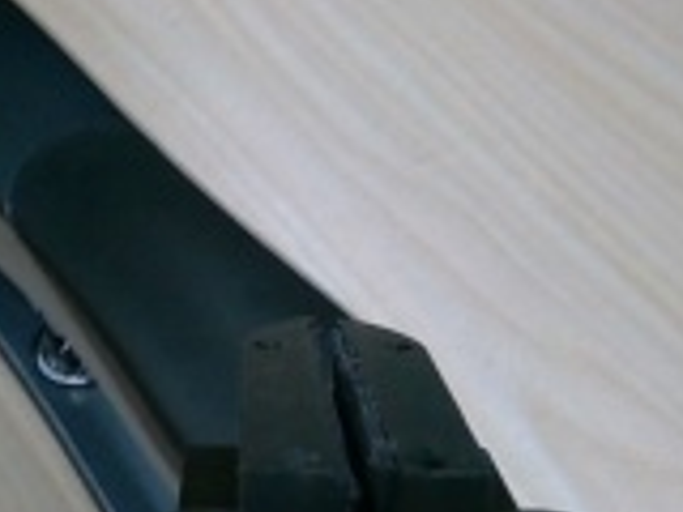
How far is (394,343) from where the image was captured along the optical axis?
0.359ft

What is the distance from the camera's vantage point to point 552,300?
0.857 ft

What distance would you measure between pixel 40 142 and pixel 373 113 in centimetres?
12.5

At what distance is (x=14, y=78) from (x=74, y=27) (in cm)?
10.1

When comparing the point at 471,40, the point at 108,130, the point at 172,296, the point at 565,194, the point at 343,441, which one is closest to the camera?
the point at 343,441

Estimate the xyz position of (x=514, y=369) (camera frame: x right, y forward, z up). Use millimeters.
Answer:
(45, 249, -30)

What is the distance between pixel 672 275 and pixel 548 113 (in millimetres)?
62

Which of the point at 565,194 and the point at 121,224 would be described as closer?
the point at 121,224

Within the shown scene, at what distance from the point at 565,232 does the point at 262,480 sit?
0.21 meters

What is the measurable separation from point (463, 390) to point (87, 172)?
114 mm

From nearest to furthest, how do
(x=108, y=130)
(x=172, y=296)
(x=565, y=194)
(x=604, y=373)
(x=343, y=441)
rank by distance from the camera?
(x=343, y=441)
(x=172, y=296)
(x=108, y=130)
(x=604, y=373)
(x=565, y=194)

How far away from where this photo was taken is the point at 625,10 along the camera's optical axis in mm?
322

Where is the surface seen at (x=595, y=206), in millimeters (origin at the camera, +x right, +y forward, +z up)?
(72, 280, 13)

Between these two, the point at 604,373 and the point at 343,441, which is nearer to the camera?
the point at 343,441

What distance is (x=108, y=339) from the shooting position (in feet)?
0.54

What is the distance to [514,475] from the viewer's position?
0.23 metres

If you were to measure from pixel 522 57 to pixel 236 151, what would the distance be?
9.8cm

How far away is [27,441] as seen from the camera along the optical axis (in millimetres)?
219

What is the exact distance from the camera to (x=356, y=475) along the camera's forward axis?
0.264 ft

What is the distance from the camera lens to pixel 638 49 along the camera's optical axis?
12.37 inches

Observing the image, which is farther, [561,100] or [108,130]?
[561,100]

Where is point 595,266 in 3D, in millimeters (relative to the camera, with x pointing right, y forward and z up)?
(70, 269, -4)

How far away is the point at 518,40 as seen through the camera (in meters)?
0.31
